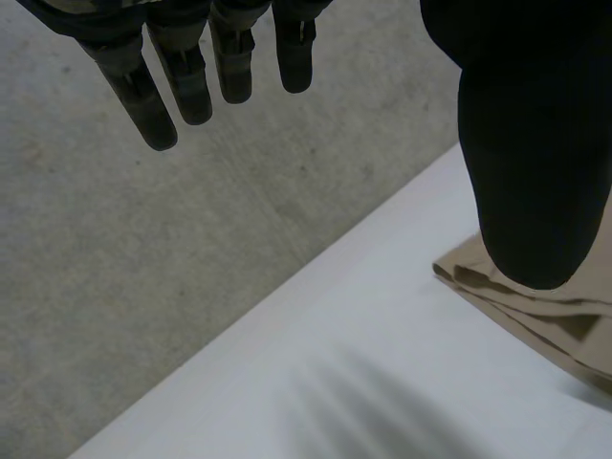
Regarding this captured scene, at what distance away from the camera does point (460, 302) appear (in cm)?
33.7

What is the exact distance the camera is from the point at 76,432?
593 mm

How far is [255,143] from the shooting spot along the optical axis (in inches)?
26.76

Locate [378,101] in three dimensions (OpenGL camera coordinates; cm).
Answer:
(14.5, 26.6, -76.1)

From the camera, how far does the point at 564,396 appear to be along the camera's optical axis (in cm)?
21.2

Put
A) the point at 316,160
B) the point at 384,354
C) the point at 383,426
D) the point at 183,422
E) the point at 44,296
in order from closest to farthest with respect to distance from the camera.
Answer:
the point at 383,426
the point at 384,354
the point at 183,422
the point at 44,296
the point at 316,160

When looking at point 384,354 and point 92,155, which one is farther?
point 92,155

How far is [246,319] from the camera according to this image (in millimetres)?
650

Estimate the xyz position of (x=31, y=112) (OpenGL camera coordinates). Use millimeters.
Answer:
(-417, 182, -562)

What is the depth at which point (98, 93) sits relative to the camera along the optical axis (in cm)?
59.3

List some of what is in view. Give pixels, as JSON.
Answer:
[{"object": "shorts", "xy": [535, 310]}]

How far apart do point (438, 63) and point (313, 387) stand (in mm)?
739

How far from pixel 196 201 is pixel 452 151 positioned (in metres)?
0.53

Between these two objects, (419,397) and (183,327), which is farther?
(183,327)

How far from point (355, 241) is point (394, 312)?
28.6 cm

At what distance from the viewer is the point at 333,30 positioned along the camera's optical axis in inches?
28.48

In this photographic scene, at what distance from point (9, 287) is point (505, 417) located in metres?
0.66

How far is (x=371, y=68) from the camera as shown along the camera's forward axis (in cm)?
75.4
